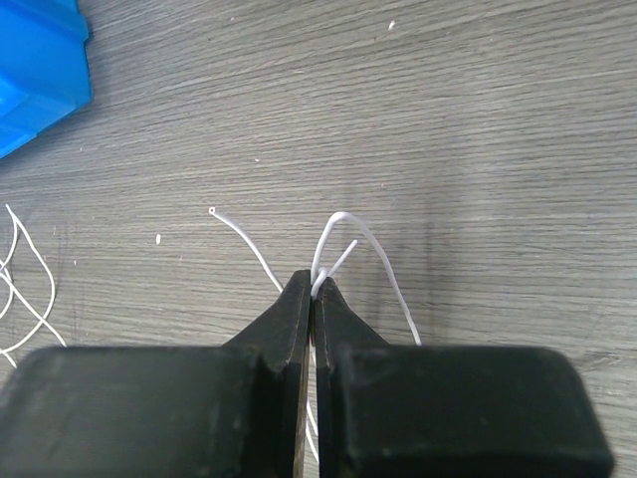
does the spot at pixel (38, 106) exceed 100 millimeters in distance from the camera yes
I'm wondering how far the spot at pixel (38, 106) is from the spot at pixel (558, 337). roughly 289 millimeters
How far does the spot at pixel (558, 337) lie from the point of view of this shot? roughly 148 millimeters
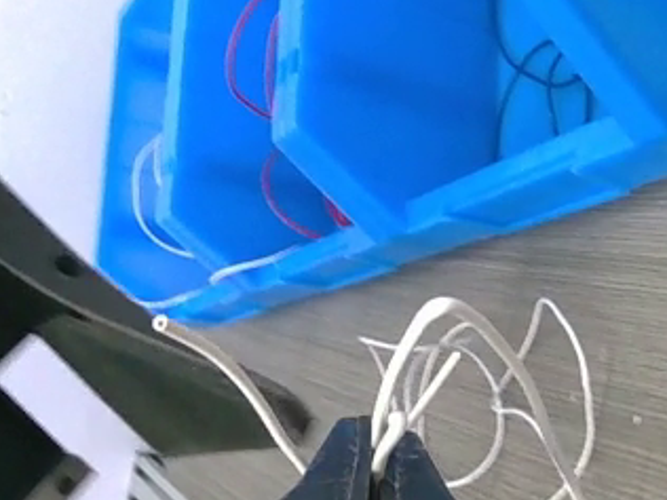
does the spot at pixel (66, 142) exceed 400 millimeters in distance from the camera yes
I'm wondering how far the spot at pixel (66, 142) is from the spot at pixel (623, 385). roughly 583 millimeters
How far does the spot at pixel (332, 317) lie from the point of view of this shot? roughly 526 millimeters
